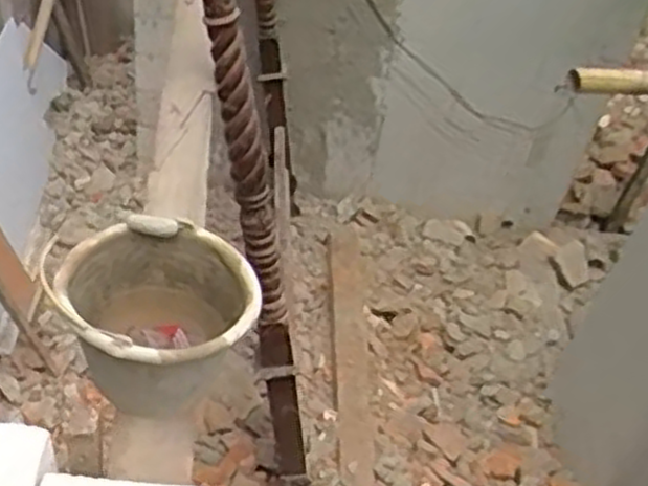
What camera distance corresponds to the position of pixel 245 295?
1.217 meters

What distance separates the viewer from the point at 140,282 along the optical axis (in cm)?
131.6

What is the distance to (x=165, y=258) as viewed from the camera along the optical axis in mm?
1290

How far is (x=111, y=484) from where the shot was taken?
83.0 cm

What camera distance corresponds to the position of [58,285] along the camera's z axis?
112.2 cm
